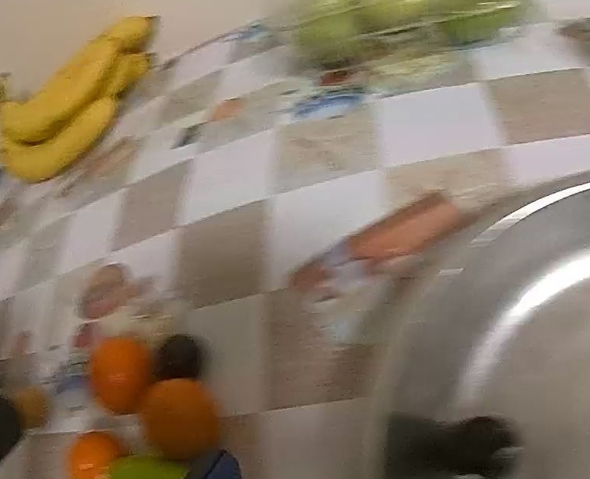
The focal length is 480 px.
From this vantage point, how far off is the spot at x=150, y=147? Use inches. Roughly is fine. 15 in
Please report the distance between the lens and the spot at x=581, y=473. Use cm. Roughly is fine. 13 cm
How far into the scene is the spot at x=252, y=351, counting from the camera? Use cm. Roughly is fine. 23 cm
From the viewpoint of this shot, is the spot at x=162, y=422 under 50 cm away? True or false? true
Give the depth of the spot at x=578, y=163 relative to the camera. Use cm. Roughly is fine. 21 cm
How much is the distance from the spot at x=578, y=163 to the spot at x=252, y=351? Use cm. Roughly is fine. 19 cm
